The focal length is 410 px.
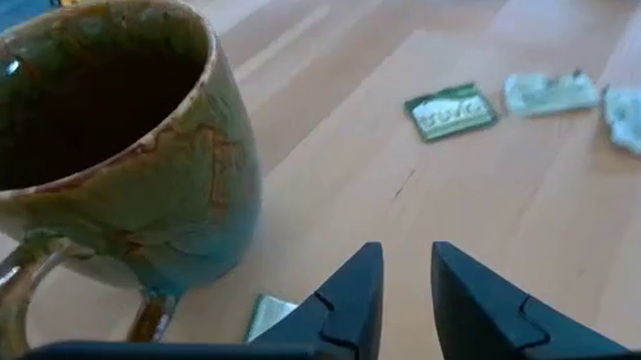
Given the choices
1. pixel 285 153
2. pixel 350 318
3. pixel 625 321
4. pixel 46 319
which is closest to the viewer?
pixel 350 318

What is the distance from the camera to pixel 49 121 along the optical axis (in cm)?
18.4

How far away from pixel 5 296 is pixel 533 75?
0.305 meters

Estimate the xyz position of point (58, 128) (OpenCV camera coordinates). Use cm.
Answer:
(-11.3, -2.2, 18.7)

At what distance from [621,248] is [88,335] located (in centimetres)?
27.1

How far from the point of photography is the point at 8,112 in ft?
0.562

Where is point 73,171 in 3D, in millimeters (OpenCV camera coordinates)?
(-111, -4, 195)

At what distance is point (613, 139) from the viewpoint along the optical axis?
0.239 metres

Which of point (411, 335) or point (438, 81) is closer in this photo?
point (411, 335)

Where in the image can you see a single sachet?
(272, 314)

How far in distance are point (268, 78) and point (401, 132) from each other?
4.48 inches

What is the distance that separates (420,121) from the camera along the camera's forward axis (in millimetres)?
268

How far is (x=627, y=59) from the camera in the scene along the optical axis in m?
0.282

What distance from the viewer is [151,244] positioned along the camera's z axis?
0.148 m

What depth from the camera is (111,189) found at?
0.407 feet

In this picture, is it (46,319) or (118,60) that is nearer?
(118,60)

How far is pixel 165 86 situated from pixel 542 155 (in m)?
0.212

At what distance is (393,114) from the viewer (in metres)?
0.277
